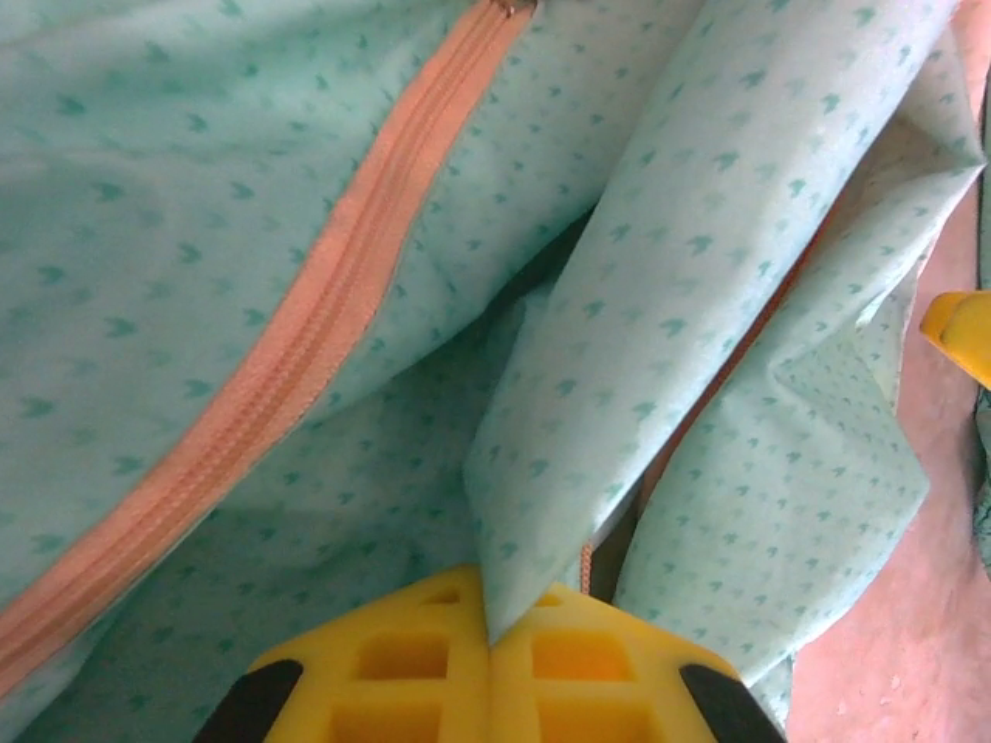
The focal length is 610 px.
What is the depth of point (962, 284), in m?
0.257
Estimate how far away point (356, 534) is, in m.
0.096
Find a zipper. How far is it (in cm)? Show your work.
Position in the image: (325, 313)
Edges: (31, 672), (501, 63)
Size in the image = sqrt((501 - 31)**2 + (672 - 63)**2) = 769 px
Actual size ~ 10.2 cm
Depth = focal length * actual size / size in the image = 610 * 10.2 / 769 = 8.1 cm
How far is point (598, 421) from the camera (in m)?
0.072
